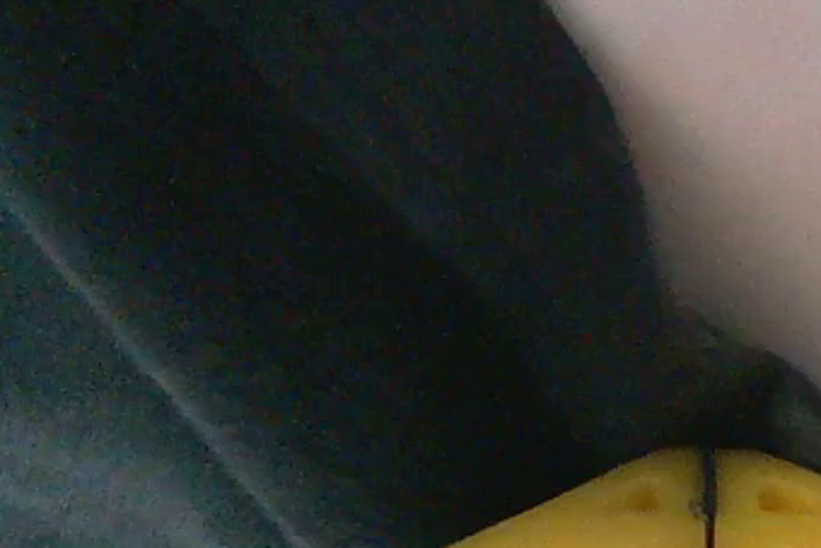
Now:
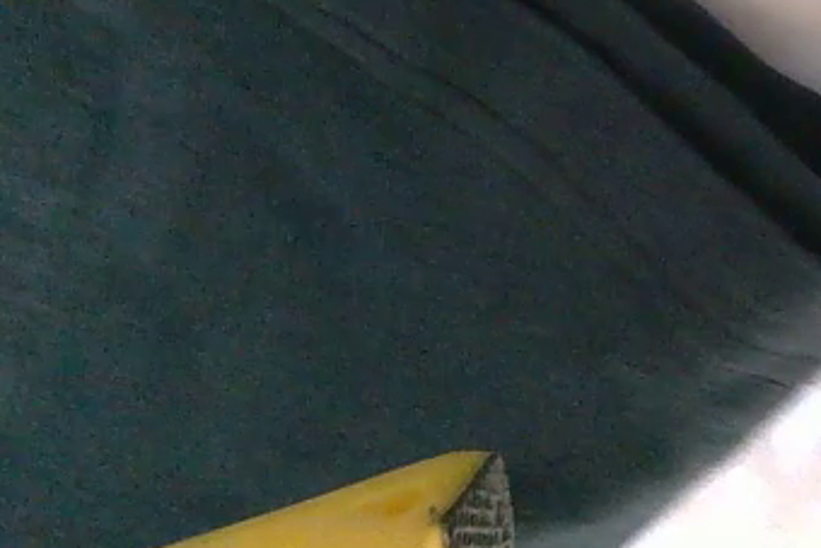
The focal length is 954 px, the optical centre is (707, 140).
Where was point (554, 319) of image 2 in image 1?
out of view
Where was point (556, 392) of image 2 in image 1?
out of view
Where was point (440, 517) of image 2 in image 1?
on the gripper
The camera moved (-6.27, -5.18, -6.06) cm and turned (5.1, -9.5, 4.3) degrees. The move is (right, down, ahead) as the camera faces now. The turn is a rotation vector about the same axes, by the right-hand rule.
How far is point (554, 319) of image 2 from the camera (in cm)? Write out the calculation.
In image 1: out of view, so can't triangulate
Depth: about 14.9 cm
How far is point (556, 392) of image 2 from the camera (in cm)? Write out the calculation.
In image 1: out of view, so can't triangulate
Depth: about 15.4 cm
